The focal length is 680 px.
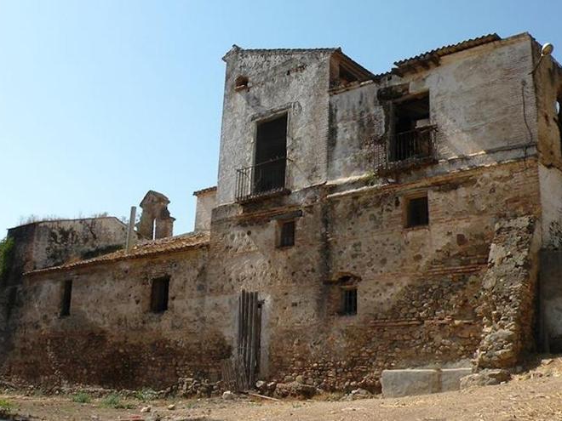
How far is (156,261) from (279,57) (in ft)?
24.6

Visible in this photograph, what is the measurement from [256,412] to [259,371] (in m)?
4.45

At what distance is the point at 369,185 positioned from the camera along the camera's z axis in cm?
1706

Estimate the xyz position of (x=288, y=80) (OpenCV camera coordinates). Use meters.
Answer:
(0.22, -3.84, 20.00)

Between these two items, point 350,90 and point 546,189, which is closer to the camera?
point 546,189

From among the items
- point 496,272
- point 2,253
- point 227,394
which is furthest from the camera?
point 2,253

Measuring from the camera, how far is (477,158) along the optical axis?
50.0ft

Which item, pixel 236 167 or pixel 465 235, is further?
pixel 236 167

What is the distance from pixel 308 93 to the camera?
1930 cm

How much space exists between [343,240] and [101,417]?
698cm

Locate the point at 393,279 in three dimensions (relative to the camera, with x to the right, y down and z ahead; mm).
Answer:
(2653, 1622, 15847)

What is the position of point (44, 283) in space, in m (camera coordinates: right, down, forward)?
(-8.83, 2.74, 25.83)

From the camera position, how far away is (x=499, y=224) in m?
14.4

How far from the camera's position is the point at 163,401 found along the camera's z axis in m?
18.8

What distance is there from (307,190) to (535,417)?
1070 cm

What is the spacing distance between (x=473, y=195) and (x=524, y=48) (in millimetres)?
3552

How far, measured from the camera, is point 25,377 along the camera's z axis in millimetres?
24702

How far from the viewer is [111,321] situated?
22.4 metres

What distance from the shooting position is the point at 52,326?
80.8 ft

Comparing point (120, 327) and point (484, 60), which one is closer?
point (484, 60)

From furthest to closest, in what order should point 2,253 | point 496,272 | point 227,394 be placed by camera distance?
point 2,253 → point 227,394 → point 496,272

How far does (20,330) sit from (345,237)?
48.4 ft

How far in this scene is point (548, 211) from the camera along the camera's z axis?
14.4m
